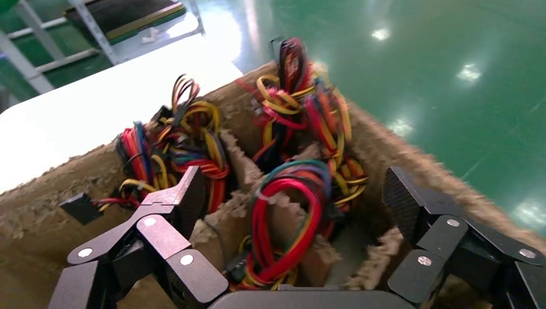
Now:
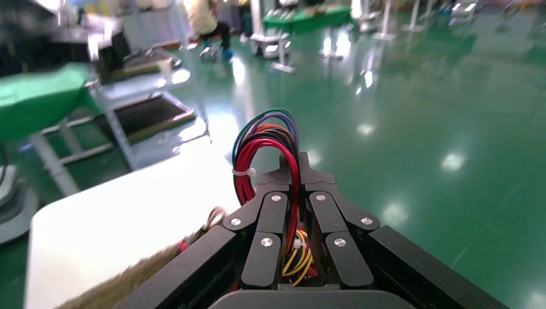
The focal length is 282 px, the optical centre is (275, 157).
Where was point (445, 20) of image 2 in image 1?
out of view
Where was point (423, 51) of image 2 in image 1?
out of view
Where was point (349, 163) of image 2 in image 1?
[361, 71]
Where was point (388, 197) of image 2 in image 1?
[401, 108]
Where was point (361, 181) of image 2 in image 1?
[372, 90]
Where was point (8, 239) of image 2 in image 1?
hidden
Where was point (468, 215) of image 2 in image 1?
[486, 128]
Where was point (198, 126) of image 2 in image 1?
[189, 21]
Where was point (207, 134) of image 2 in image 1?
[201, 31]
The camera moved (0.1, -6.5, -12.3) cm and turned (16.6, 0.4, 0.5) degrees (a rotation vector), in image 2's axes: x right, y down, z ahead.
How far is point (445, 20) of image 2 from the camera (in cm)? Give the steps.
In image 1: out of view, so can't triangulate
Estimated depth ≈ 494.7 cm
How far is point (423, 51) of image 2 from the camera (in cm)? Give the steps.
In image 1: out of view, so can't triangulate
Estimated depth ≈ 366.6 cm
